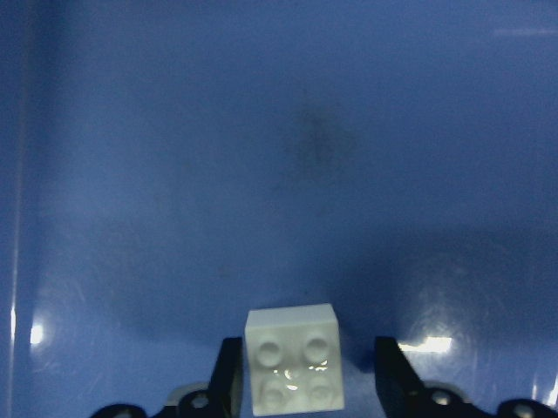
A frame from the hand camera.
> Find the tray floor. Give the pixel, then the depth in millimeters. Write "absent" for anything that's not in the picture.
306,148, 154 mm
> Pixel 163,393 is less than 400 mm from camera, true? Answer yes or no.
Yes
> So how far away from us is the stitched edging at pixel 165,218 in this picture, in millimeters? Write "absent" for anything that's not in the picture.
absent
